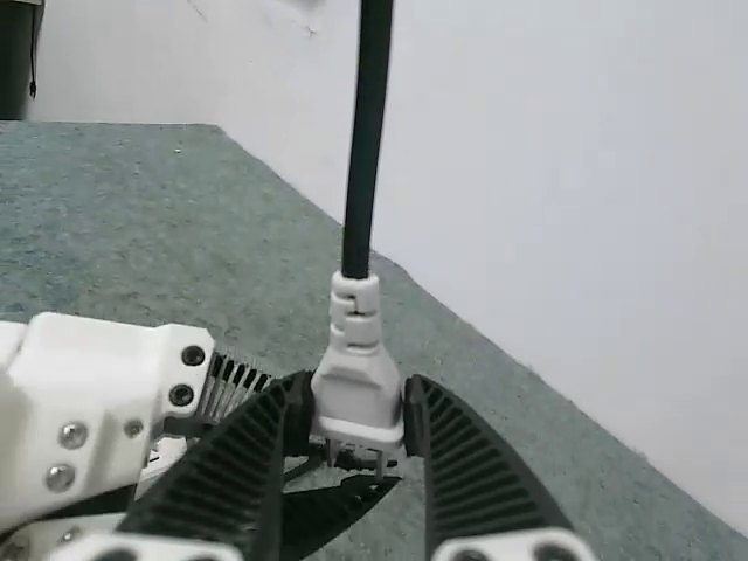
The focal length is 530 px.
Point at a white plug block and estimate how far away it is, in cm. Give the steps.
Position in the image: (357, 382)
Edges: (321, 363), (393, 361)
Apparent size = sqrt((393 - 321)^2 + (363 - 361)^2) = 72 px
Physical size: about 1.6 cm
Distance = focal length * physical size / apparent size = 530 * 1.6 / 72 = 11.8 cm
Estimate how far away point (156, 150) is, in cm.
64.5
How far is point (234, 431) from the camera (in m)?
0.095
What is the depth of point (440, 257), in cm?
58.7
